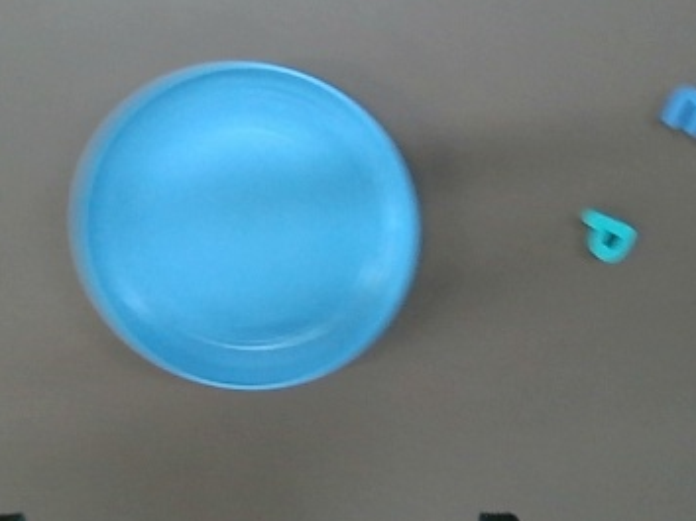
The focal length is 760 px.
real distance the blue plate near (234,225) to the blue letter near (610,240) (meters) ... 0.231
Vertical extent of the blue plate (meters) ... 0.025
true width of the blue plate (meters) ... 0.201
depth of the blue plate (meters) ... 0.461
